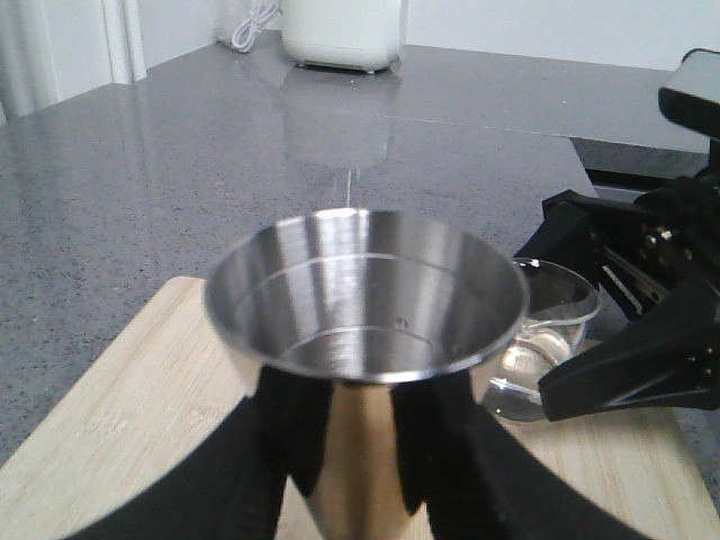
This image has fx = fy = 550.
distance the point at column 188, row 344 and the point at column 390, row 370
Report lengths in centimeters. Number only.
20
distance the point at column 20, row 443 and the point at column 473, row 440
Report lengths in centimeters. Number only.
24
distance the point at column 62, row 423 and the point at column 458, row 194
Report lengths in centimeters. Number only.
39
